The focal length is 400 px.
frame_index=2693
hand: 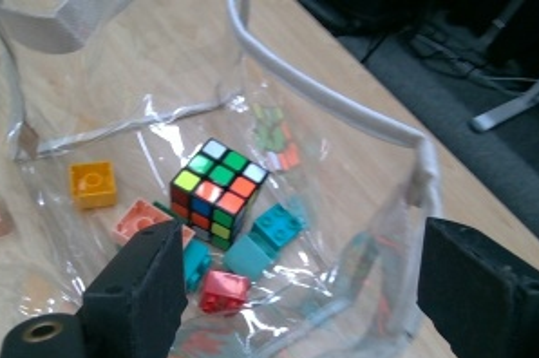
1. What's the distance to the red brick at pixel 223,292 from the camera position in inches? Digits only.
11.1
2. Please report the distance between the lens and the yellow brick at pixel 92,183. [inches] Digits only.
12.6
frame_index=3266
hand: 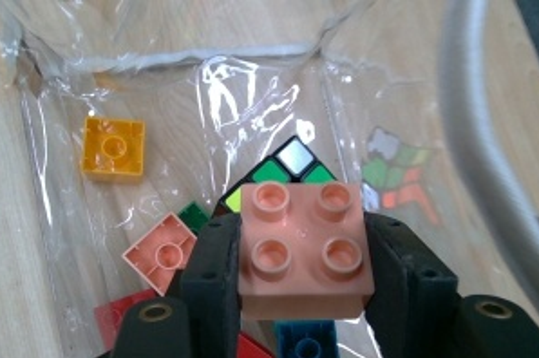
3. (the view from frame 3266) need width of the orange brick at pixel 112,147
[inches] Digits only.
1.2
